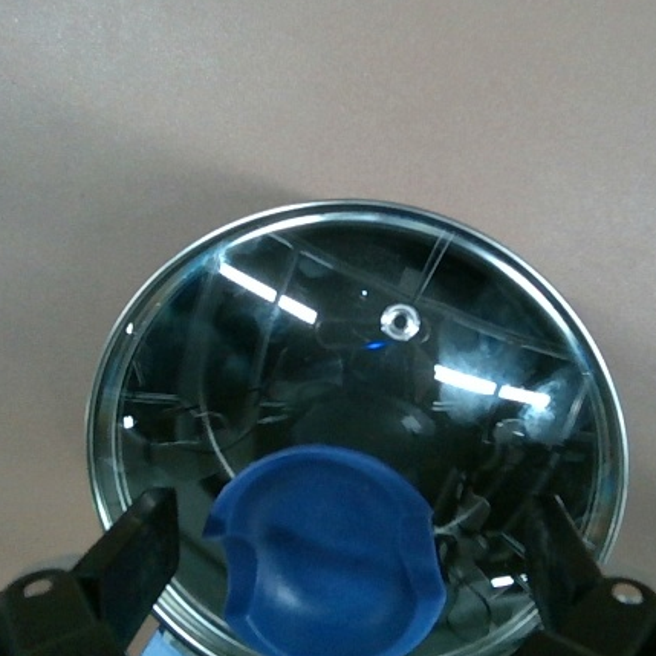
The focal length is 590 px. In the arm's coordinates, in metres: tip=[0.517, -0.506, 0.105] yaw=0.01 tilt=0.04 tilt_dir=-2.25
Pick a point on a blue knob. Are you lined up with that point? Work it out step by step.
Blue knob: pixel (328, 551)
Where the gripper would land: (352, 527)
Gap right in the picture: about -0.005 m
Gap up in the picture: about 0.004 m
Picture right, in the arm's axes = (cos(yaw), sin(yaw)) = (cos(0.01), sin(0.01)) = (1.000, 0.010)
Picture up, in the arm's axes = (-sin(yaw), cos(yaw)) = (-0.010, 1.000)
Move = gap right * picture right + gap up * picture up = -0.005 * (1.000, 0.010) + 0.004 * (-0.010, 1.000) = (-0.005, 0.004) m
New position = tip + move = (0.517, -0.506) + (-0.005, 0.004) = (0.512, -0.502) m
Distance to move = sqrt((-0.005)^2 + 0.004^2) = 0.006 m
Lined up (within 0.02 m)? 0.006 < 0.02, so yes
